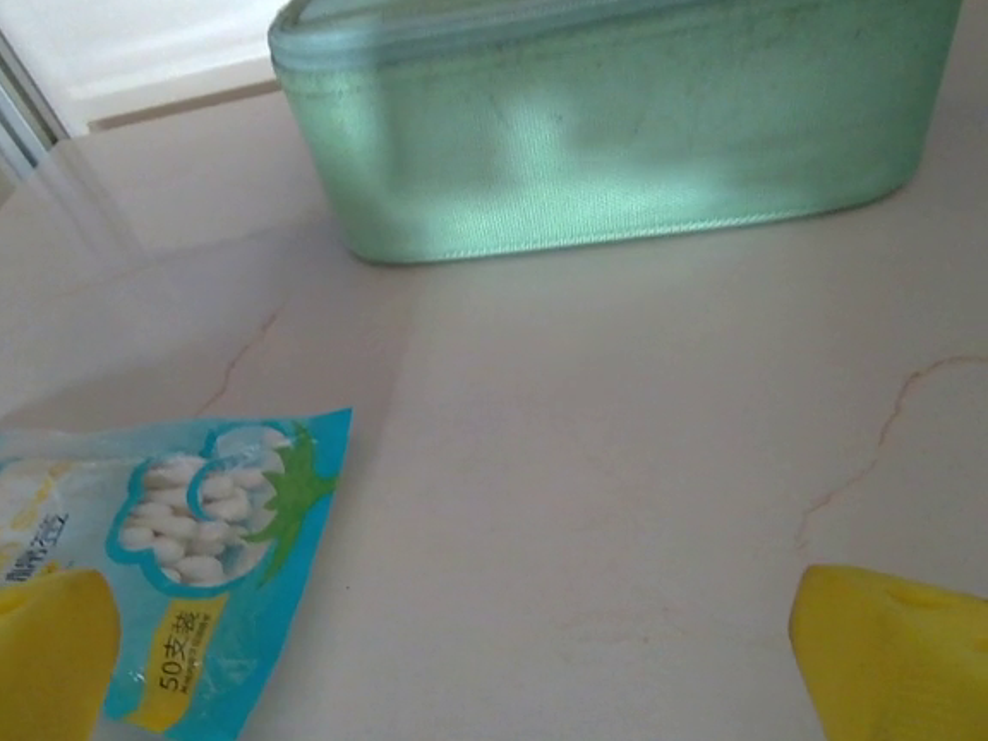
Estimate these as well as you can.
Going 0.068 m along the direction the fingers point: short of the bag at column 498, row 96 still?
Options: No | Yes
-> Yes
What lateral and vertical jog brings the TCP onto the line toward the bag at column 498, row 96?
Options: right by 0.015 m; up by 0.053 m | right by 0.015 m; down by 0.053 m
-> right by 0.015 m; up by 0.053 m
In your own frame, how far and which ways do you need to move to touch the zipper teeth?
Options: left by 0.026 m; up by 0.068 m; forward by 0.158 m | right by 0.026 m; up by 0.068 m; forward by 0.158 m | left by 0.026 m; down by 0.068 m; forward by 0.158 m | right by 0.026 m; down by 0.068 m; forward by 0.158 m
-> left by 0.026 m; up by 0.068 m; forward by 0.158 m
